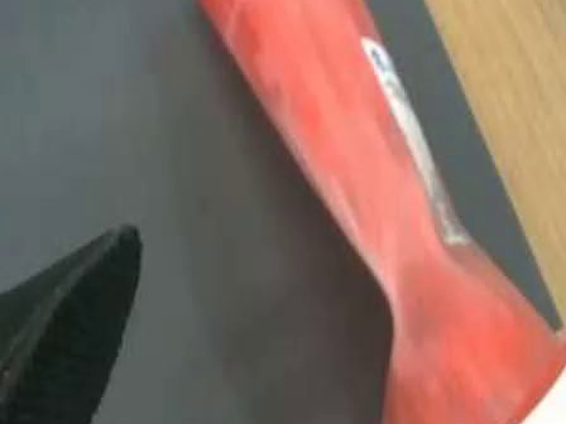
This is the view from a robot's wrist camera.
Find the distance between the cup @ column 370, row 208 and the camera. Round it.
approx. 19 centimetres

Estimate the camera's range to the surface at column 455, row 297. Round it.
approx. 18 centimetres

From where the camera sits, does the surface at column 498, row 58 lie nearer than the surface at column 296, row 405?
no

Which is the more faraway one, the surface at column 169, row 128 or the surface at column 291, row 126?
the surface at column 169, row 128

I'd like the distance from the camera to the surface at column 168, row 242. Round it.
approx. 23 centimetres

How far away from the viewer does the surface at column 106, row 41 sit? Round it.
approx. 24 centimetres

